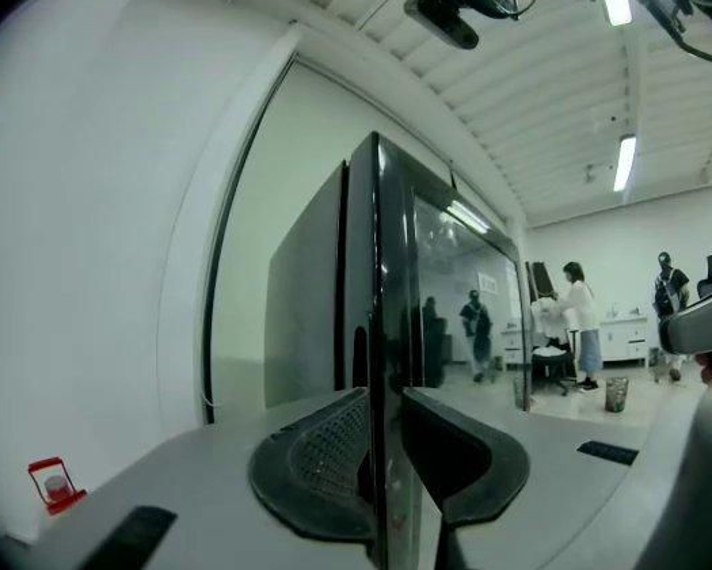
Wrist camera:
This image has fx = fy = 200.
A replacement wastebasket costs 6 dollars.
Can you tell if the spot near (379, 270) is closer to the camera than point (497, 178)?
=> Yes.
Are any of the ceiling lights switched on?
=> Yes, they are lit.
Q: distance between point (537, 318) and point (456, 255)? Measure in metres.
=> 3.21 m.
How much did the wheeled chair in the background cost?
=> The photo can't tell me that.
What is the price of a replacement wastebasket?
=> 6 dollars.
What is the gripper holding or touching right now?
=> Its two fingers are closed around the edge of a dark, glossy panel.
